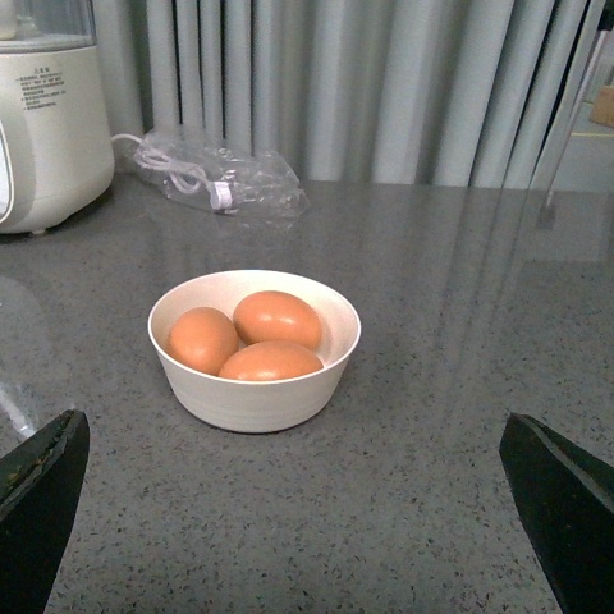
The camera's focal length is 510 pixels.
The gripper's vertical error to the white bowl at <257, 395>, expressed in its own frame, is 9 centimeters down.
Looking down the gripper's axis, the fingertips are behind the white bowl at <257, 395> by 12 centimeters.
